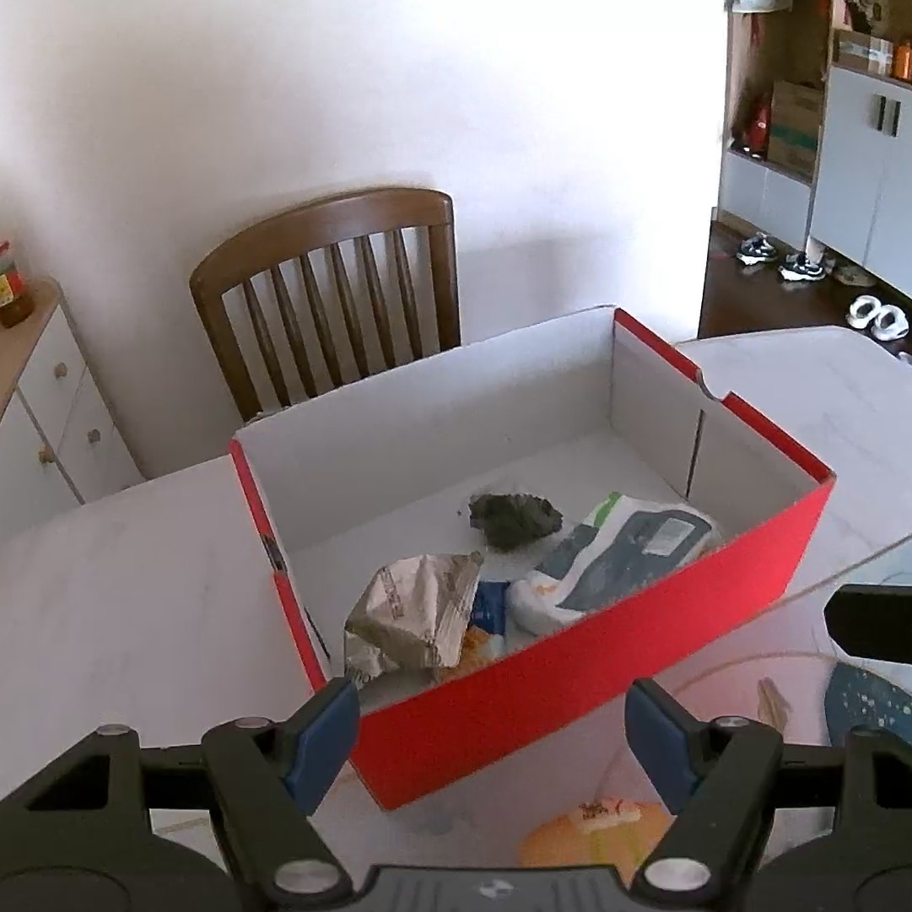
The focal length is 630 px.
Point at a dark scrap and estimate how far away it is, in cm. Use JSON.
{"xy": [515, 518], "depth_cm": 39.8}
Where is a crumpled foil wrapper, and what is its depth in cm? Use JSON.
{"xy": [412, 615], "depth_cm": 32.3}
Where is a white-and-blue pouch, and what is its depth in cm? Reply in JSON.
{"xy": [618, 560], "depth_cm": 36.5}
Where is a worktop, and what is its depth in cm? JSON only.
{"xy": [78, 619], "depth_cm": 40.0}
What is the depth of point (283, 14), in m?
0.674
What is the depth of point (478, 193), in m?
1.023
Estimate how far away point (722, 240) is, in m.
2.592
